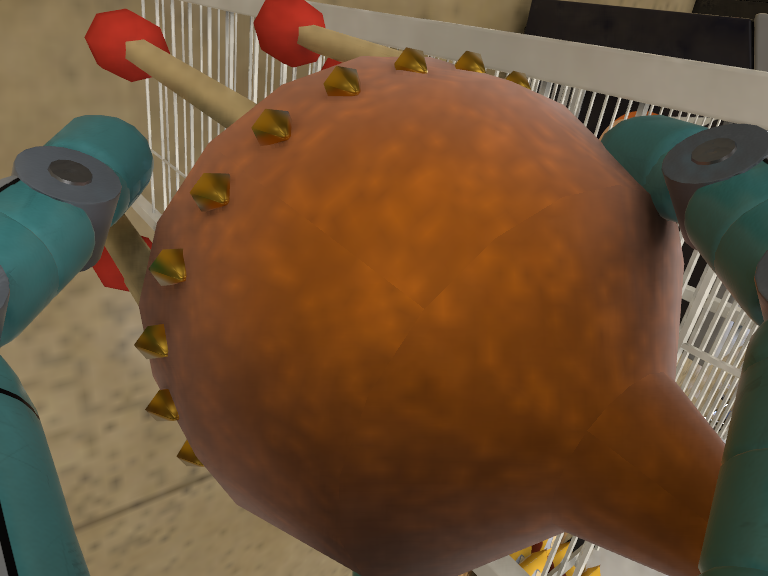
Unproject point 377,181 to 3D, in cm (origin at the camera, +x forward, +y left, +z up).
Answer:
(8.4, 0.1, 1.6)

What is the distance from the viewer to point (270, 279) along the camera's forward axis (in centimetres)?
8.2

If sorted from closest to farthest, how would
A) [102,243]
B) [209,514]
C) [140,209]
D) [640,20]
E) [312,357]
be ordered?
[312,357] → [102,243] → [140,209] → [640,20] → [209,514]

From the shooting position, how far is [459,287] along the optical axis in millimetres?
77

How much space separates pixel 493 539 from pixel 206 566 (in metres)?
1.994

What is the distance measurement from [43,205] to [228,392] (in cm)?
4.0

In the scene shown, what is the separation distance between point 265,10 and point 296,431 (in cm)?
13.3

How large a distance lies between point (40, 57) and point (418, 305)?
1.120 m

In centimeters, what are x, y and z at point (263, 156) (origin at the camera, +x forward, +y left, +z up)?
(9.2, 2.0, 2.2)

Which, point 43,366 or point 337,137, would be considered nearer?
point 337,137

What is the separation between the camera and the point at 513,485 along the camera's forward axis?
0.085m

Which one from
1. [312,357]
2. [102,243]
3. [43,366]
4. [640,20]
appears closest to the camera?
[312,357]

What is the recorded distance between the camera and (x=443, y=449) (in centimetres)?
8.0

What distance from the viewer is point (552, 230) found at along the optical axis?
0.274 ft

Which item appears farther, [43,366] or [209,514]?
[209,514]

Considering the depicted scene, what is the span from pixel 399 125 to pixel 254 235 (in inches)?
1.16

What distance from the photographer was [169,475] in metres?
1.523

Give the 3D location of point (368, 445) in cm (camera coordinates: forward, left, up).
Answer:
(7.8, 0.2, -2.2)

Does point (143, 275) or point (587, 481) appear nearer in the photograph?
point (587, 481)

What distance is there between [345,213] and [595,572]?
4.221 meters

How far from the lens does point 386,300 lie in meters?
0.077

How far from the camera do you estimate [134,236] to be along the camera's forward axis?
12.4 centimetres

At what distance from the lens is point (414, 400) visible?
0.077m
